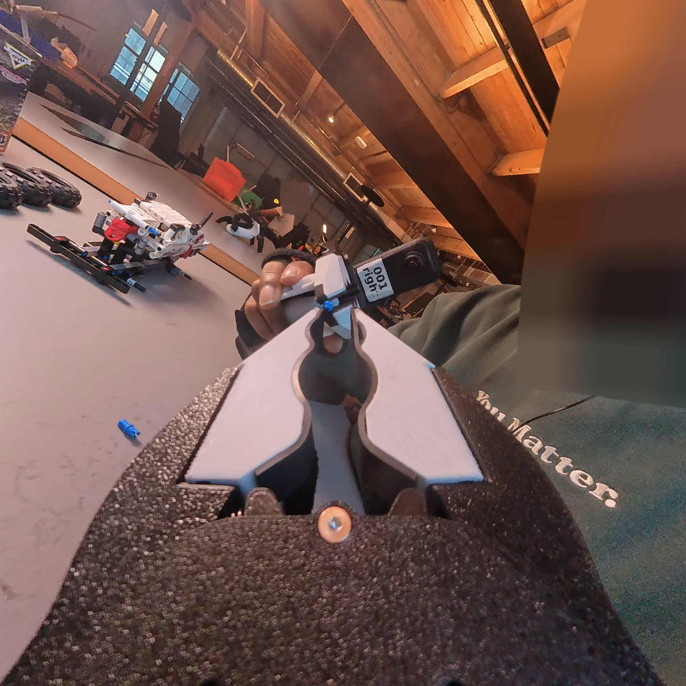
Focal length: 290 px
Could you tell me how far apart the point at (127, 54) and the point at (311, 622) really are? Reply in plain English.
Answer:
Going straight from the point at (127, 54) to the point at (311, 622) covers 5834 millimetres.
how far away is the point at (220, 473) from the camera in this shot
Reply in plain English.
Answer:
The camera depth at the point at (220, 473) is 64 millimetres.
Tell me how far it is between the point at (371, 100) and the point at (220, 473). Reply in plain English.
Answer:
The actual distance between the point at (371, 100) and the point at (220, 473) is close to 4648 millimetres.
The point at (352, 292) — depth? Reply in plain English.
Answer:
The camera is separated from the point at (352, 292) by 264 millimetres.
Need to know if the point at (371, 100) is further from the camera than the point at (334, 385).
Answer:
Yes
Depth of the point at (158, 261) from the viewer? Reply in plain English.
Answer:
The distance from the camera to the point at (158, 261) is 400 millimetres.
